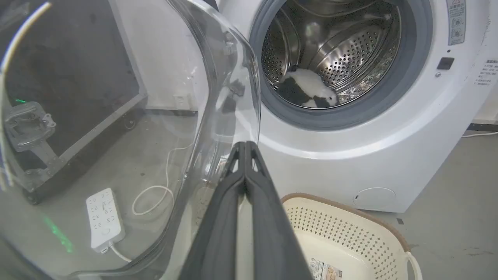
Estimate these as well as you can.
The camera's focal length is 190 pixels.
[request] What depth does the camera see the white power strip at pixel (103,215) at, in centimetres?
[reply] 65.0 centimetres.
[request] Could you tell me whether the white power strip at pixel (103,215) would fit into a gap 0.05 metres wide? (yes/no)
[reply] No.
